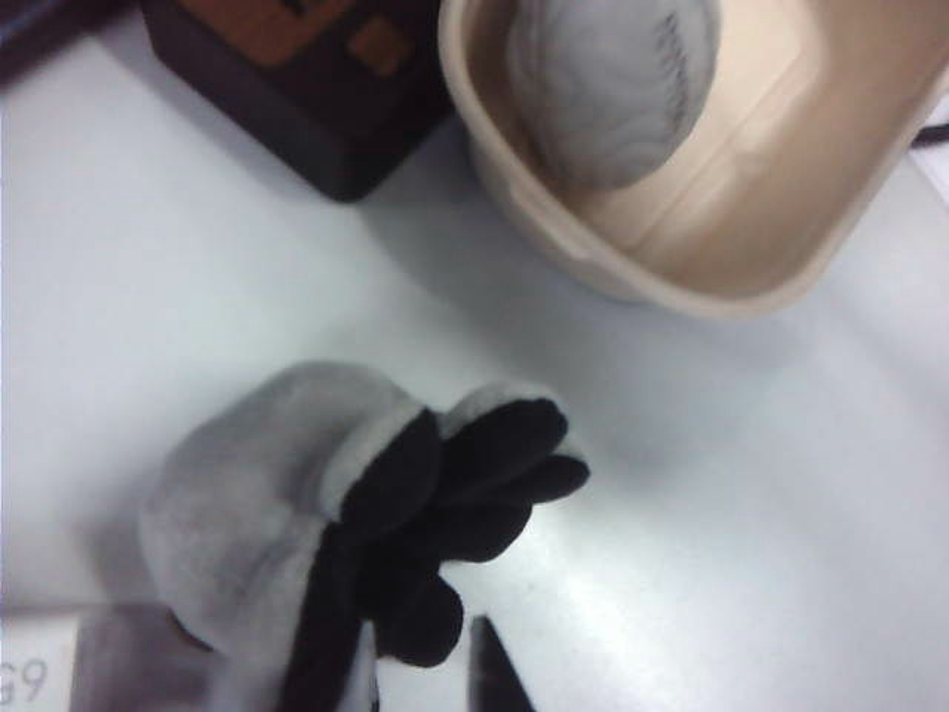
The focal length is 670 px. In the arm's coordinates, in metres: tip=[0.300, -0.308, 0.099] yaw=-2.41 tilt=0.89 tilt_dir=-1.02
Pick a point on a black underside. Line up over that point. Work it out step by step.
Black underside: at (444, 519)
Spot straight below the gripper: (397, 623)
Offset right in the picture ~ 0.007 m
Offset up in the picture ~ 0.019 m
Picture right, in the arm's axes = (cos(yaw), sin(yaw)) = (cos(-2.41), sin(-2.41)) = (-0.744, -0.668)
Picture up, in the arm's axes = (-sin(yaw), cos(yaw)) = (0.668, -0.744)
Move = offset right * picture right + offset up * picture up = 0.007 * (-0.744, -0.668) + 0.019 * (0.668, -0.744) = (0.007, -0.019) m
New position = tip + move = (0.300, -0.308) + (0.007, -0.019) = (0.307, -0.327) m
Distance to move = sqrt(0.007**2 + (-0.019)**2) = 0.02025 m
Lined up before the move (within 0.02 m)? 0.02025 >= 0.02, so no
